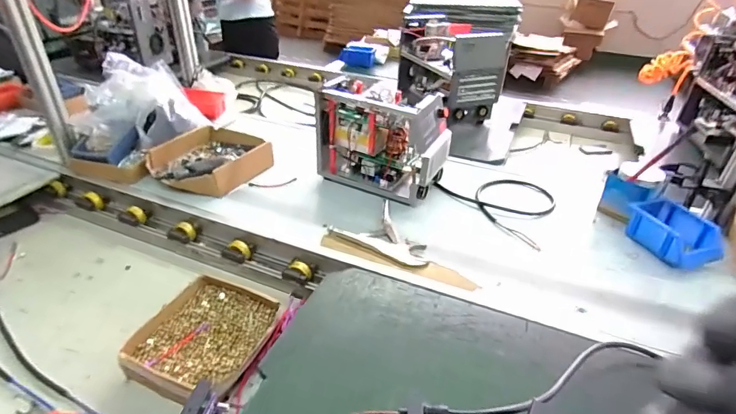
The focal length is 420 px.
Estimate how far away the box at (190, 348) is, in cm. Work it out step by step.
Endpoints: (242, 286), (161, 396)
Actual span ≈ 23.7 cm
Span in pixels = √((242 − 161)² + (396 − 286)²) = 137 px
Distance = focal length × actual span ÷ span in pixels = 420 × 23.7 ÷ 137 = 72.7 cm
